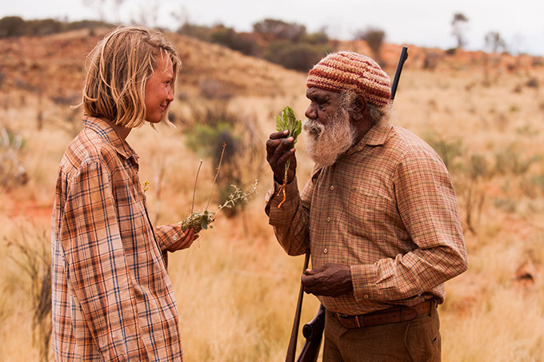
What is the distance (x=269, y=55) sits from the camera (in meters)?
42.3

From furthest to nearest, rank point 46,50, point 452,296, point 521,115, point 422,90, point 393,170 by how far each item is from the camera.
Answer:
point 46,50, point 422,90, point 521,115, point 452,296, point 393,170

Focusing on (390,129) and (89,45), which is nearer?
(390,129)

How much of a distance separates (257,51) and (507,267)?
41537mm

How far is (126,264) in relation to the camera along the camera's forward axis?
5.71ft

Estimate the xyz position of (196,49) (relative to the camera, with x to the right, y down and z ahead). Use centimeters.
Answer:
(-567, -984, 3741)

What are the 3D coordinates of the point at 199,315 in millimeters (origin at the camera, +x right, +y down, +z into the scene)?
(-614, 1140, 4230)

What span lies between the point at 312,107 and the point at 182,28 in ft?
153

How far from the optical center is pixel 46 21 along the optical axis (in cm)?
4406

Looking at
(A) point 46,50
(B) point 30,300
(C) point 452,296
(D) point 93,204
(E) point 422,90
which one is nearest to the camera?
(D) point 93,204

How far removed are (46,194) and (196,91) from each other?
1998 centimetres

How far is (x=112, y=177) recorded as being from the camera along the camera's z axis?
1.79 m

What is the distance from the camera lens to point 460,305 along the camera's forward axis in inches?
211

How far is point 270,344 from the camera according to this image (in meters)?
4.19

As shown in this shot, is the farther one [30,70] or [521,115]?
[30,70]

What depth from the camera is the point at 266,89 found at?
1236 inches

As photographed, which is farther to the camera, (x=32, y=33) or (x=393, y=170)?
(x=32, y=33)

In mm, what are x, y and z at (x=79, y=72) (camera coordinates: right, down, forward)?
(-12350, -6984, 32000)

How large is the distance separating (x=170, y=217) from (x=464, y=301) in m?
4.36

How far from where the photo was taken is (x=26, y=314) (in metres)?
4.19

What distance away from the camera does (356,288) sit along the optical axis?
7.20ft

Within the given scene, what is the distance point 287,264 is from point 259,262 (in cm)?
52

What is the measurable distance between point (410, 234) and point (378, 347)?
0.58 m
